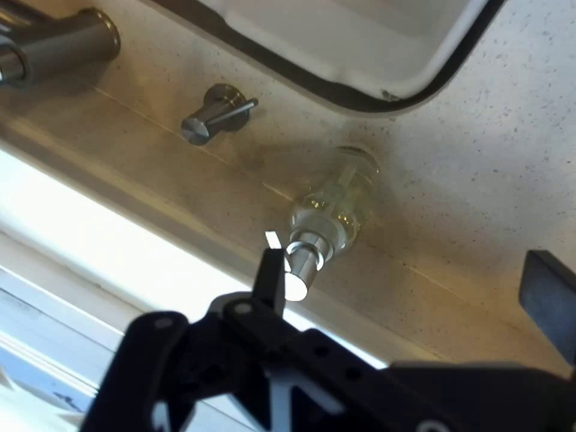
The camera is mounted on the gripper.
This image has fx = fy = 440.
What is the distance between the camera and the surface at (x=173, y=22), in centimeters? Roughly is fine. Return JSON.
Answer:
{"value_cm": 47}
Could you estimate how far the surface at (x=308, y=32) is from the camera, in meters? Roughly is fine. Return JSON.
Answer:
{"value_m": 0.44}
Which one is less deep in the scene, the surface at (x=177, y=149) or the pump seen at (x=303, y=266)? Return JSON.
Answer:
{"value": "pump seen at (x=303, y=266)"}
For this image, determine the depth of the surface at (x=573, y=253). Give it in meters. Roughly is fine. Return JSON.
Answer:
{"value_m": 0.44}
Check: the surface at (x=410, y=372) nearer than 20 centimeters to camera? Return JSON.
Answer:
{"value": true}
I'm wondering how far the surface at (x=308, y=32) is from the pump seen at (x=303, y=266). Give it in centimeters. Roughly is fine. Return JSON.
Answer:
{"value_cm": 24}
